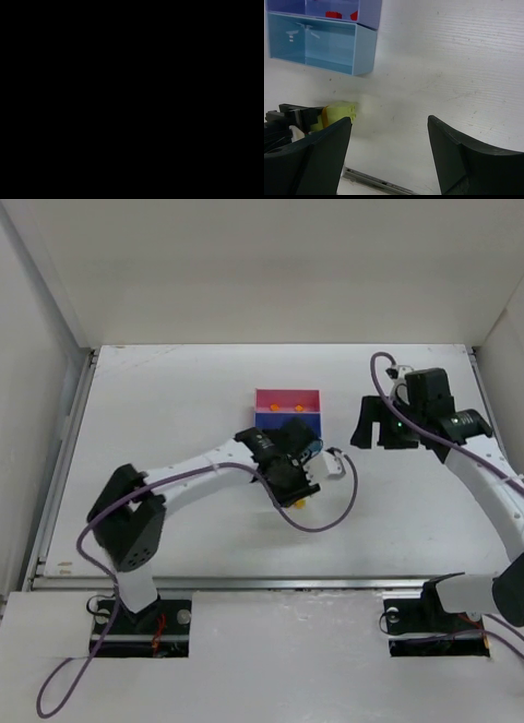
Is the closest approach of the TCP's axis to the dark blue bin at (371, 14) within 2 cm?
Nope.
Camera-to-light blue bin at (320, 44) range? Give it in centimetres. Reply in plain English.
Maybe 32.2 cm.
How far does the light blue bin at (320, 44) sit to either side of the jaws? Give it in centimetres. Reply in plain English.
Best guess: 14.3 cm left.
